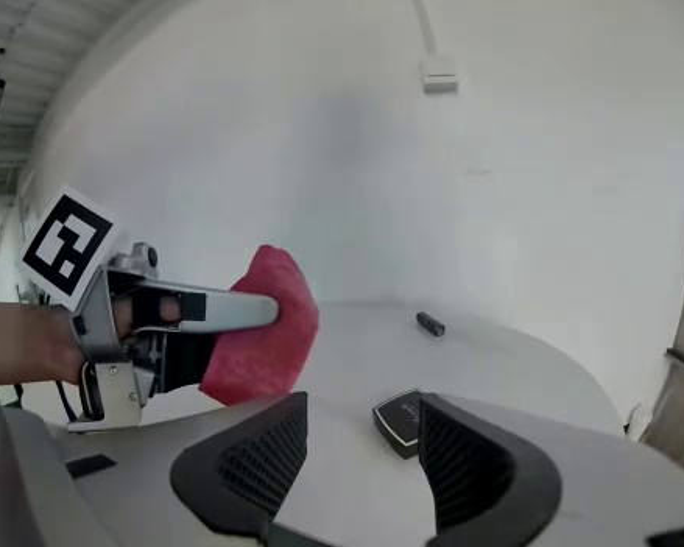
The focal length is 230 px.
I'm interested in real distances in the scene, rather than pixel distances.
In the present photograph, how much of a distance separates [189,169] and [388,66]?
0.697m

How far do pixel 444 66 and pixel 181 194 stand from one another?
885 millimetres

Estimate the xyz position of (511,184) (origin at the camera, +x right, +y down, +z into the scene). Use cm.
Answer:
(41.8, -22.5, 47.8)

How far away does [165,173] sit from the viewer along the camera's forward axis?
0.734m

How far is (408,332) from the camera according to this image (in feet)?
1.423

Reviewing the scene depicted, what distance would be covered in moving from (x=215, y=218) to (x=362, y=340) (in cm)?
60.6

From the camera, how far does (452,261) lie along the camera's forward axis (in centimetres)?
55.6

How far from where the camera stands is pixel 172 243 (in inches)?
30.92

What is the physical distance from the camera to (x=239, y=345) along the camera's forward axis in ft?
0.581

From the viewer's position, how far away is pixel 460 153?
0.498 meters

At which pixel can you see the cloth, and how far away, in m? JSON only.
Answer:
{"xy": [268, 335], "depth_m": 0.186}

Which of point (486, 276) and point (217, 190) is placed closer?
point (486, 276)

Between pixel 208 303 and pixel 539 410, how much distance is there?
34.8 cm

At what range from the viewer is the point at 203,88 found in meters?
0.629

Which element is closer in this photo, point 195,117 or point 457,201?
point 457,201

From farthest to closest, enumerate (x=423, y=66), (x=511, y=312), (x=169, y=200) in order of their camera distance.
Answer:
(x=169, y=200), (x=511, y=312), (x=423, y=66)

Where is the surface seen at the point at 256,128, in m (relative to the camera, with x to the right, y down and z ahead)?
(-0.257, -0.423, 0.615)

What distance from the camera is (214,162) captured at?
0.672 meters
